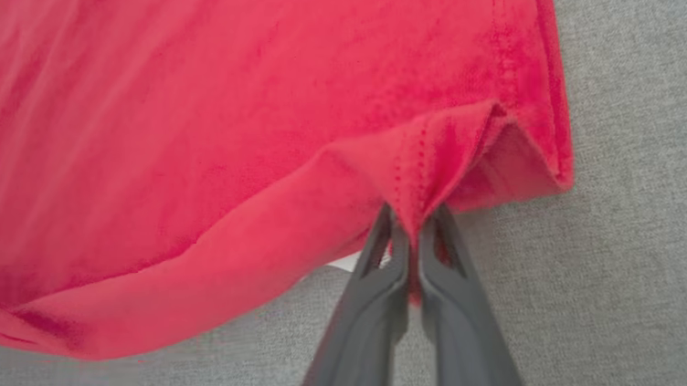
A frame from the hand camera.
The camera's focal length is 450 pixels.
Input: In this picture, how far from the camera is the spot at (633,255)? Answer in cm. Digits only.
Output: 13.0
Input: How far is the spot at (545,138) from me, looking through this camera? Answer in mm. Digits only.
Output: 144
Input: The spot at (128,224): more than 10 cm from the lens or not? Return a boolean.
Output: true
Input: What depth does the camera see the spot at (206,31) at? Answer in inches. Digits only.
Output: 9.3
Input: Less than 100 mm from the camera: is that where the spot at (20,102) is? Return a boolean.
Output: false
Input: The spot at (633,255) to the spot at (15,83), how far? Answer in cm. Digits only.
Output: 35.0
